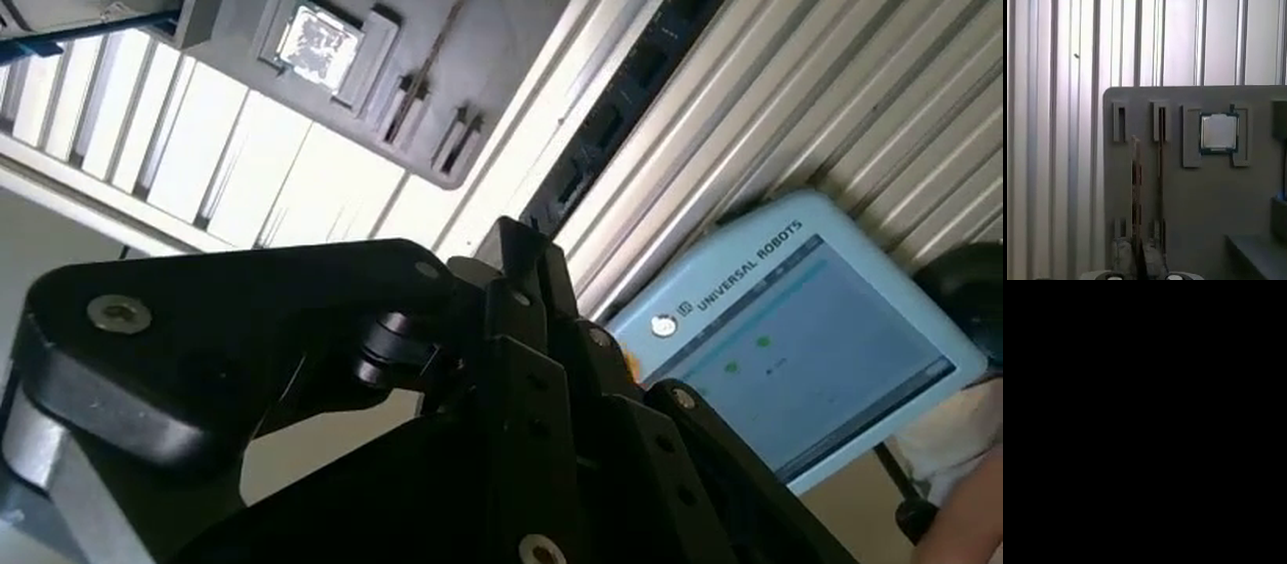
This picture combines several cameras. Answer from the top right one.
1. What does the small square chip located at (1219, 131) measure across? A rough figure will do.
33 mm
